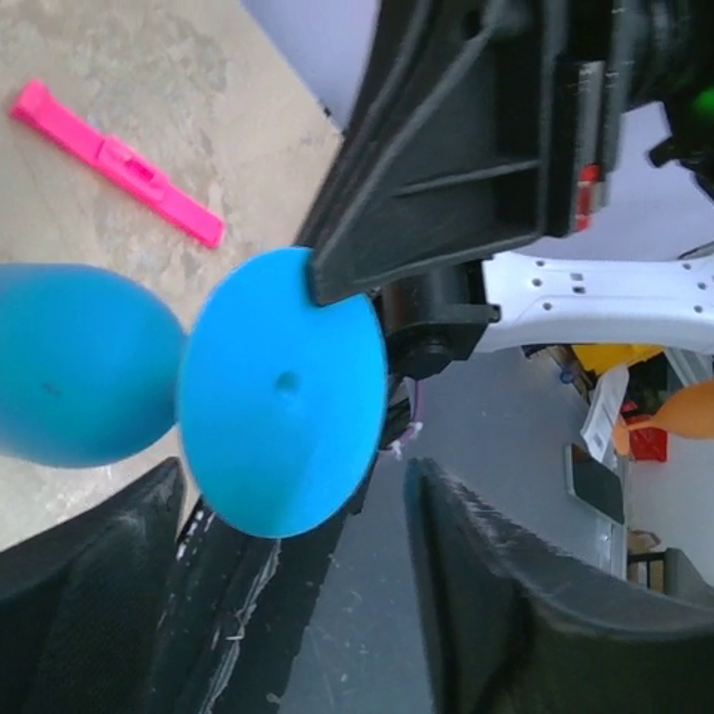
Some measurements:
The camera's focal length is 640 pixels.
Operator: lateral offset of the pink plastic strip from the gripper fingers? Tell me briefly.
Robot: That's 0.150 meters left.
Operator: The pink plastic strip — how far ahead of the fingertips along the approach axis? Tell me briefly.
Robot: The pink plastic strip: 0.307 meters.
